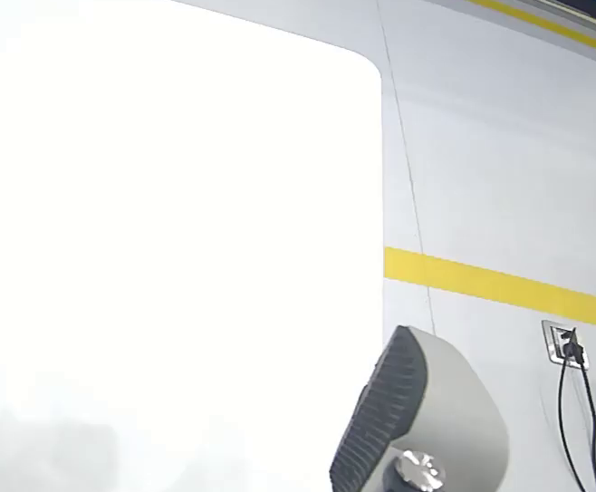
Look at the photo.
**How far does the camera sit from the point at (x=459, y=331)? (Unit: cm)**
About 124.3 cm

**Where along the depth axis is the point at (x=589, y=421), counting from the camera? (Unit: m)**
About 1.224 m

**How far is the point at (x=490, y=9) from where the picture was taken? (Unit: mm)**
About 2148 mm

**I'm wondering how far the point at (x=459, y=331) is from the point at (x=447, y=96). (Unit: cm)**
About 85.9 cm

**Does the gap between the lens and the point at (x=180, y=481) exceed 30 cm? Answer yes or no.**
No

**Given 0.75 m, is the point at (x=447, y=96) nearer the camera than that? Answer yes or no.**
No

